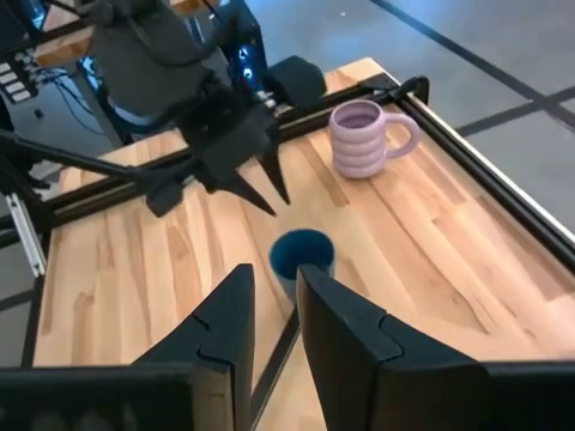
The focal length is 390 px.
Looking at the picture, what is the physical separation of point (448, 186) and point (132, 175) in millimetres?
543

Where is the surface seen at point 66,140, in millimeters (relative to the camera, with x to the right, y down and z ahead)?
(-1389, -472, 2320)

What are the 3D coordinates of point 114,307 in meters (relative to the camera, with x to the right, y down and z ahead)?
(-0.268, 0.142, 0.581)

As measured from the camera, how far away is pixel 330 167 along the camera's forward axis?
27.76 inches

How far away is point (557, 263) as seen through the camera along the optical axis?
0.52 meters

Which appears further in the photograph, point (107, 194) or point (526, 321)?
point (107, 194)

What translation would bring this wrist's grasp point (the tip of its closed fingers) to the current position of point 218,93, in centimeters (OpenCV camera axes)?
(-5.4, -11.4, 19.5)

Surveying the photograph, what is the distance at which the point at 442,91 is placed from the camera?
87.15 inches

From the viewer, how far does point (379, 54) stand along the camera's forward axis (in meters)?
2.60

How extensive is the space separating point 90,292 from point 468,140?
1.83 m

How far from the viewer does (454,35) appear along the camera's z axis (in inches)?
101.71

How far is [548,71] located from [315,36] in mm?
1499

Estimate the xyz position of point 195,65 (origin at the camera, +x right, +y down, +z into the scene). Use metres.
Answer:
(-0.070, -0.115, 0.292)

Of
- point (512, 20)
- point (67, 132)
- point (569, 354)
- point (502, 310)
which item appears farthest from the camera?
point (512, 20)

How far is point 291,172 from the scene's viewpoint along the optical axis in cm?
71.3

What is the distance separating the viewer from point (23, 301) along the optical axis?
1659 mm

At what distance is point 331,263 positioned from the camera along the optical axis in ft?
1.56

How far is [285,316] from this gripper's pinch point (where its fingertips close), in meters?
0.43

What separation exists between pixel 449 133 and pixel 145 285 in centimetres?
56.5

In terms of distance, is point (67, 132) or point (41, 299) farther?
point (67, 132)

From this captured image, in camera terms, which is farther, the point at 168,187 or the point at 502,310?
the point at 502,310

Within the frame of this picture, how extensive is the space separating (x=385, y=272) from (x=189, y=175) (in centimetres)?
31.8

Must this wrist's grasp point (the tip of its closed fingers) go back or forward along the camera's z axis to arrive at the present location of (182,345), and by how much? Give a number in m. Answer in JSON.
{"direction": "back", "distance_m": 0.048}

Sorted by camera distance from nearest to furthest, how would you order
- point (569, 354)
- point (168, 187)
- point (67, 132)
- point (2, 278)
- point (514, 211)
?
point (168, 187) < point (569, 354) < point (514, 211) < point (2, 278) < point (67, 132)

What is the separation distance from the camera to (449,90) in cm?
221.2

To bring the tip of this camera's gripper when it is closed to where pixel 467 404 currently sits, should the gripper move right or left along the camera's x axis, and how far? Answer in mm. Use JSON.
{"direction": "right", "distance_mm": 20}

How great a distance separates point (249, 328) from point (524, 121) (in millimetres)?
2223
